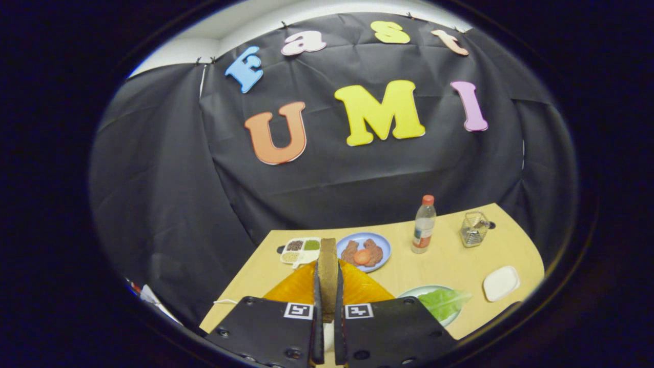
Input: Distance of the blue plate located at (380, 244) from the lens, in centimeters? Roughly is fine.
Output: Approximately 54 cm.
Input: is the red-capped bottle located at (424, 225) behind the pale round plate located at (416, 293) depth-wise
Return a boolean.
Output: True
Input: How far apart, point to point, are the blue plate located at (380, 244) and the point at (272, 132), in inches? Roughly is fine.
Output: Approximately 29 in.
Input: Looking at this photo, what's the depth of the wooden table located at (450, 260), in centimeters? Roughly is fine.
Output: Approximately 36 cm.
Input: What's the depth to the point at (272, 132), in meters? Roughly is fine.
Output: Approximately 0.73 m.
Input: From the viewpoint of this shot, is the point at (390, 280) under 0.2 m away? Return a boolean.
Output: False
